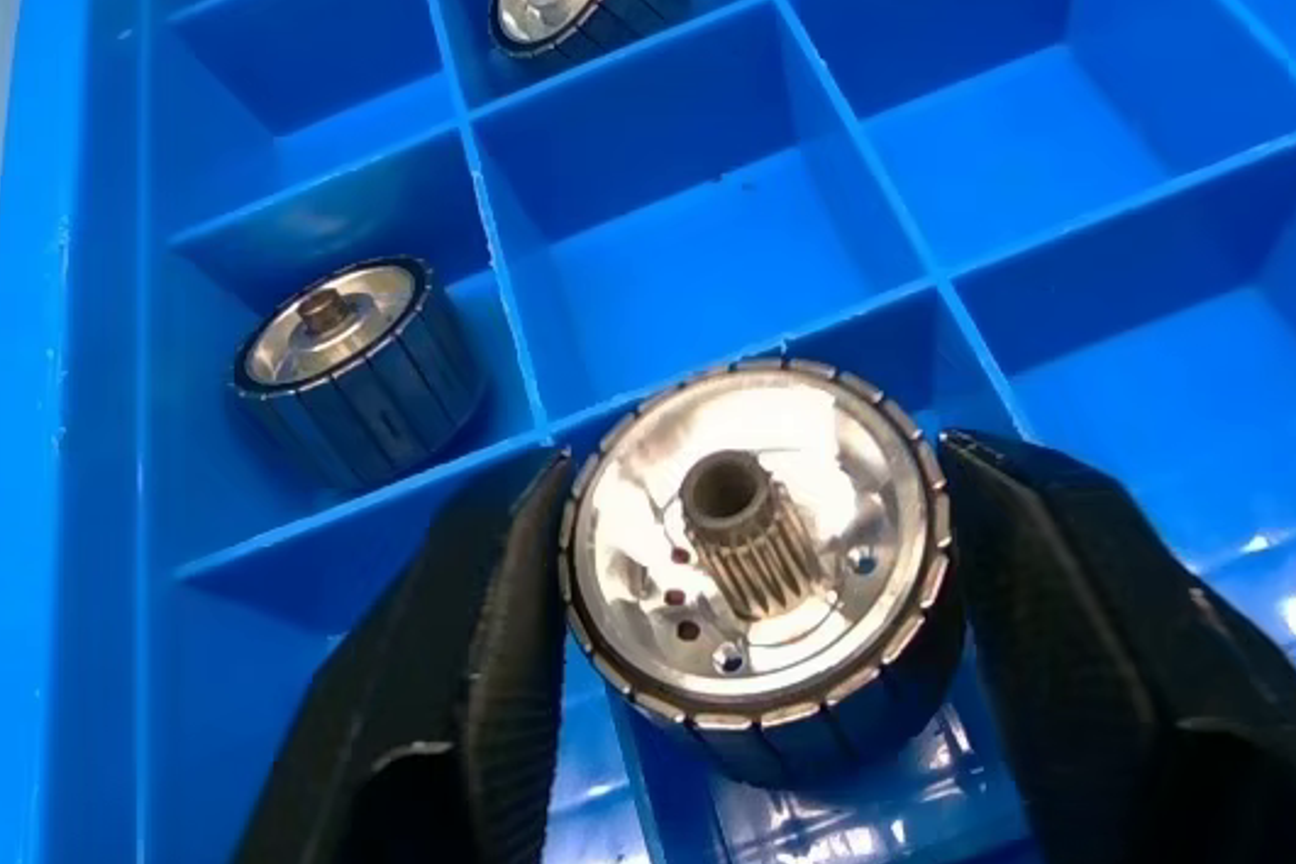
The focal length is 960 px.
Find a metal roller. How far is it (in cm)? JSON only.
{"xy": [757, 565], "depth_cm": 9.0}
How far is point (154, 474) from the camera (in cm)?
12.0
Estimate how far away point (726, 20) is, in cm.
14.5
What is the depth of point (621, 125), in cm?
15.5
